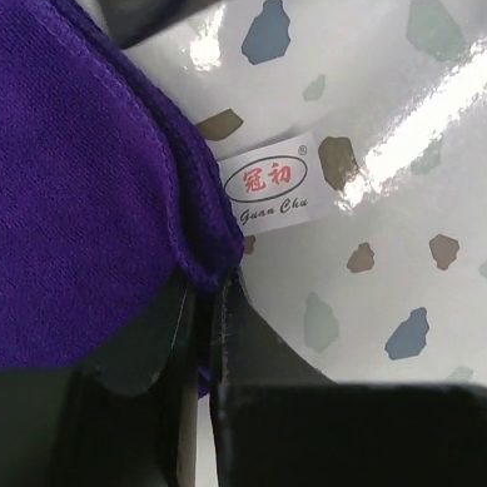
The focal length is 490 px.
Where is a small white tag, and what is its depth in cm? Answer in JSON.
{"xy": [273, 183], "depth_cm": 14.7}
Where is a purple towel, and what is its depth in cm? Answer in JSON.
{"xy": [20, 189], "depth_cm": 14.2}
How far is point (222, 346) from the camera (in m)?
0.083
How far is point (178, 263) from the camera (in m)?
0.132
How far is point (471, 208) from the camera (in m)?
0.143
